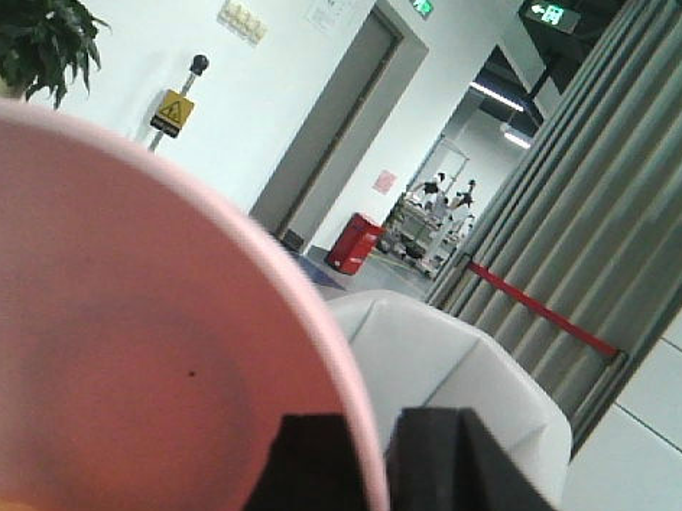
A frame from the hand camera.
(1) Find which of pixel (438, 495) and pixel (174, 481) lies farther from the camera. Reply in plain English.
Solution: Ranking pixel (438, 495) and pixel (174, 481) by depth, the farther comes out as pixel (174, 481).
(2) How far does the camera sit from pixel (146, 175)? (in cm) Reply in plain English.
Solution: The estimated depth of pixel (146, 175) from the camera is 11.3 cm.
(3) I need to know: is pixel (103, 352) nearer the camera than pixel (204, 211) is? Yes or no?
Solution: no
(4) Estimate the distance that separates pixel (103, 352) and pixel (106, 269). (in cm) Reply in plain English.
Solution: A straight line from pixel (103, 352) to pixel (106, 269) would be 2.2 cm long.
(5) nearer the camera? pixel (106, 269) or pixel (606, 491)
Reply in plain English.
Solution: Comparing pixel (106, 269) with pixel (606, 491), the nearer to the camera is pixel (106, 269).
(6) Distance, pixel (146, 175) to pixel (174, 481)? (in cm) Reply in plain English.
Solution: Taking depth into account, pixel (146, 175) and pixel (174, 481) are 8.1 cm apart.
